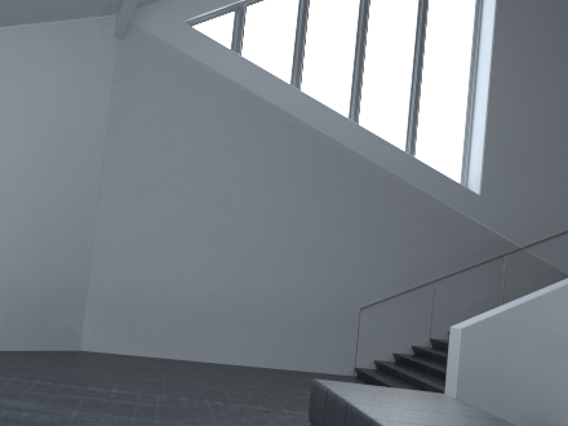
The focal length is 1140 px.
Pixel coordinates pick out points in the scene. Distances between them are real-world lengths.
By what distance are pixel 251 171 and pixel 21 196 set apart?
4.77 m

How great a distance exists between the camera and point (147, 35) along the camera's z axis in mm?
20479

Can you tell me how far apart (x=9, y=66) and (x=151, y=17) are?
3691 mm

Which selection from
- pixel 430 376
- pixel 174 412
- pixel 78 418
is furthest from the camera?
pixel 430 376

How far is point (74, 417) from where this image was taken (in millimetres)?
11534

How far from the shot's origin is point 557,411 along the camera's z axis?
1594 centimetres

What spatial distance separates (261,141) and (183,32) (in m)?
2.47

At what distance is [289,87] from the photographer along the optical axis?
70.6 ft

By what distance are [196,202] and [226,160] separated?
3.13ft

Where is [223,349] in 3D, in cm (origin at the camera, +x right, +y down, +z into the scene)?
(-110, 246, 2094)

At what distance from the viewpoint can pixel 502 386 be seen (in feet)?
50.8

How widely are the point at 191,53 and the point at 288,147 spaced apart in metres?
2.54

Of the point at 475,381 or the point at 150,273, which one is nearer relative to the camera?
the point at 475,381

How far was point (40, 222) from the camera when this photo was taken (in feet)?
61.1

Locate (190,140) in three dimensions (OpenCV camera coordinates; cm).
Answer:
(-170, -133, 2075)

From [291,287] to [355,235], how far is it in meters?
1.63

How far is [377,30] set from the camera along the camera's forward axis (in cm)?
2291

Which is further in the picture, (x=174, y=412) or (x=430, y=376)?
(x=430, y=376)

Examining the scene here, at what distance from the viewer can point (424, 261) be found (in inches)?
886

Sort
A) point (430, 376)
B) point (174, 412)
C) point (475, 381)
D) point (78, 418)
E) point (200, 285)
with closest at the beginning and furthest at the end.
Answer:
point (78, 418)
point (174, 412)
point (475, 381)
point (430, 376)
point (200, 285)

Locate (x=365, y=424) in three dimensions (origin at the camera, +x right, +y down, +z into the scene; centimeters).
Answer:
(67, 175, 978)

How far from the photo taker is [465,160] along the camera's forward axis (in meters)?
23.5

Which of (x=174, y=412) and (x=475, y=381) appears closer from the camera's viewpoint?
(x=174, y=412)
